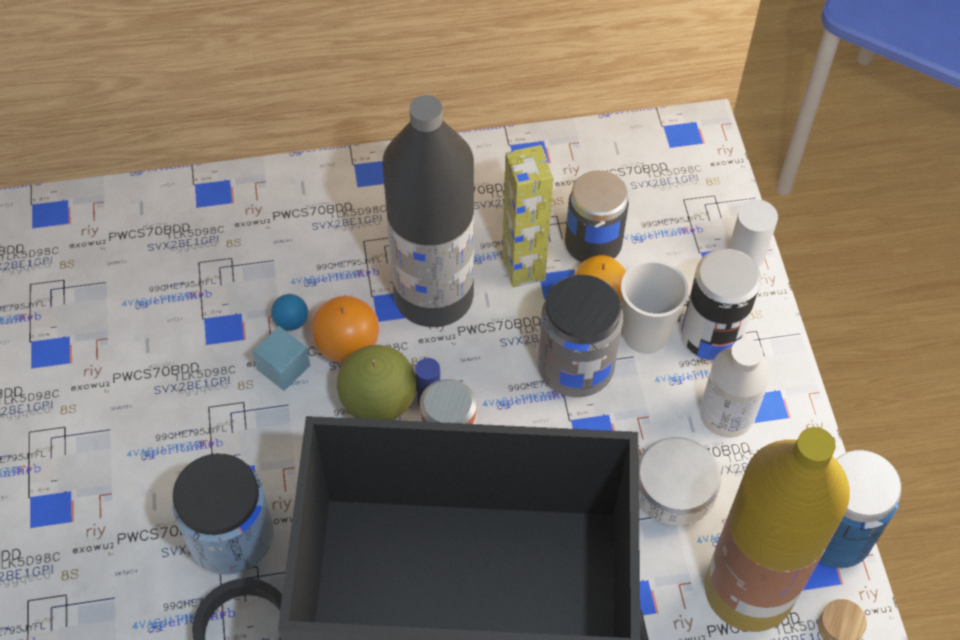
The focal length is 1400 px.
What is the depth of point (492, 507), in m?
1.395
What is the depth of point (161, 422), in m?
1.451
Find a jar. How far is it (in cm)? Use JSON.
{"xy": [864, 508], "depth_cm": 127.0}
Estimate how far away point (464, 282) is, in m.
1.467
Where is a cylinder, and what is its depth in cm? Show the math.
Location: (754, 229)
Opposite edges: (735, 225), (771, 236)
Apparent size = √((771 − 735)² + (236 − 225)²) = 38 px
Actual size ≈ 4.0 cm
Distance = focal length × actual size / apparent size = 1400 × 4.0 / 38 = 147.4 cm
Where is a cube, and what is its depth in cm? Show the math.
Location: (281, 358)
Opposite edges: (264, 340), (299, 376)
Apparent size = √((299 − 264)² + (376 − 340)²) = 50 px
Actual size ≈ 5.3 cm
Distance = focal length × actual size / apparent size = 1400 × 5.3 / 50 = 148.4 cm
